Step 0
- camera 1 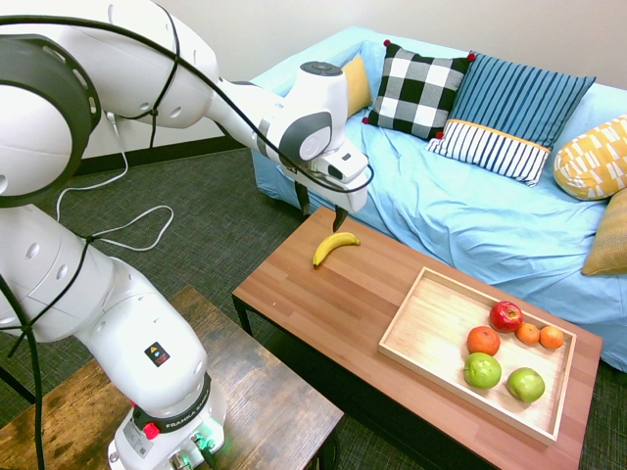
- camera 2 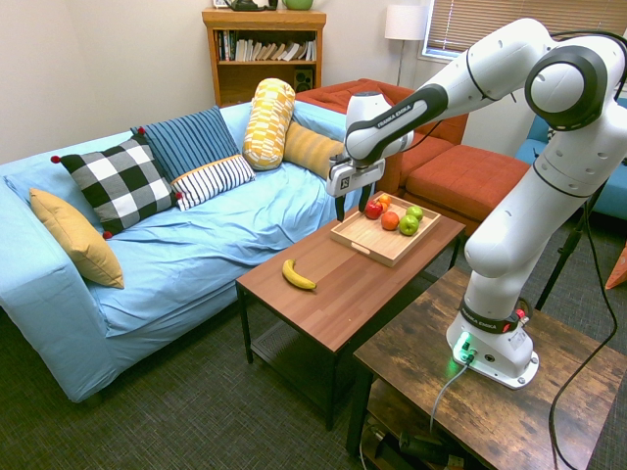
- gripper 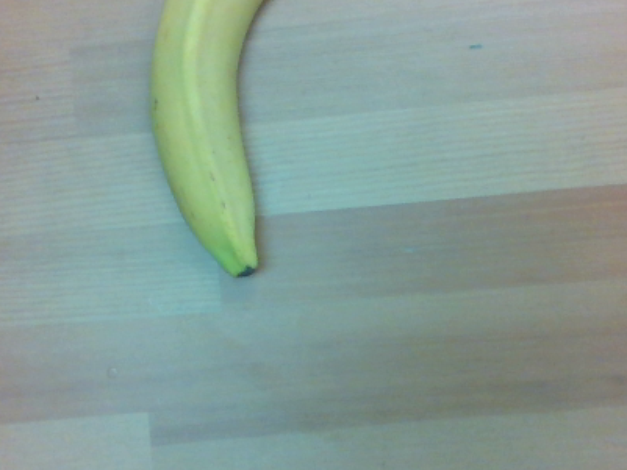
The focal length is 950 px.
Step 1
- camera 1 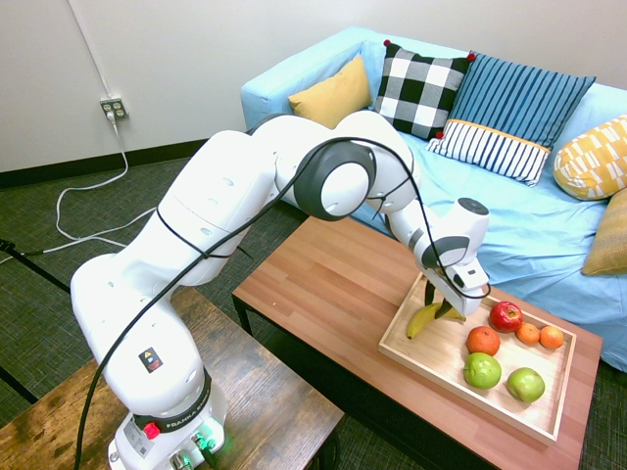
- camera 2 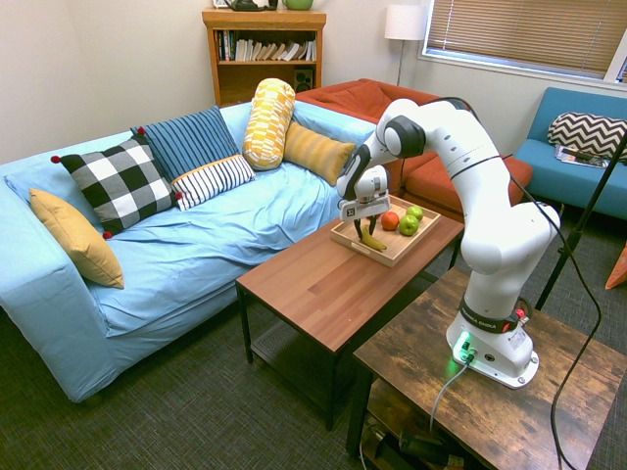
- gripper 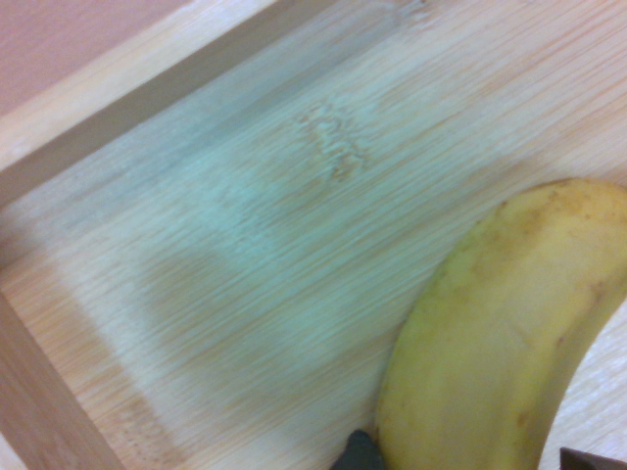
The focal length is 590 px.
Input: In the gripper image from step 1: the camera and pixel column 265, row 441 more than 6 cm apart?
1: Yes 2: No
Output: 1
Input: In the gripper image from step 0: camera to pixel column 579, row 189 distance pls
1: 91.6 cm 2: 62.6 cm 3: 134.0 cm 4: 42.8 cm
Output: 4
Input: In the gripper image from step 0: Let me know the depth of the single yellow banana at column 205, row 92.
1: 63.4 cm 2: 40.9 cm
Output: 2
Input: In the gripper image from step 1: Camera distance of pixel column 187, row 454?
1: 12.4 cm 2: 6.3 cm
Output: 1
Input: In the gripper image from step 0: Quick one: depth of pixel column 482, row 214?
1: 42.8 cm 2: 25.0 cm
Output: 1
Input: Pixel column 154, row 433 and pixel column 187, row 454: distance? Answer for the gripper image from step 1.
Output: 0.8 cm
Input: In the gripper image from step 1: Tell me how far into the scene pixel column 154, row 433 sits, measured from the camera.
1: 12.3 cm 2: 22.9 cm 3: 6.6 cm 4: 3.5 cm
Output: 1
